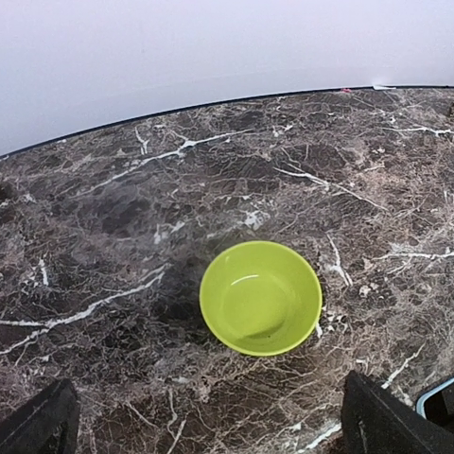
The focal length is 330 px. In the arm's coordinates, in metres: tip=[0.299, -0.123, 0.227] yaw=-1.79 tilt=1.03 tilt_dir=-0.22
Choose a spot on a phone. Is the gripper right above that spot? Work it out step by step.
Phone: pixel (436, 404)
Where the gripper would land: (211, 418)
Error right in the picture ≈ 0.236 m
Error up in the picture ≈ -0.021 m (as if seen from straight overhead; perspective puts the point's pixel above the landing spot)
Picture right, in the arm's axes = (cos(yaw), sin(yaw)) = (cos(-1.79), sin(-1.79)) = (-0.217, -0.976)
Picture up, in the arm's axes = (-sin(yaw), cos(yaw)) = (0.976, -0.217)
Move = error right * picture right + error up * picture up = 0.236 * (-0.217, -0.976) + (-0.021) * (0.976, -0.217) = (-0.072, -0.226) m
New position = tip + move = (0.299, -0.123) + (-0.072, -0.226) = (0.227, -0.349) m
Length of the move = sqrt((-0.072)^2 + (-0.226)^2) = 0.237 m
Lined up (within 0.02 m)? 0.237 >= 0.02, so no
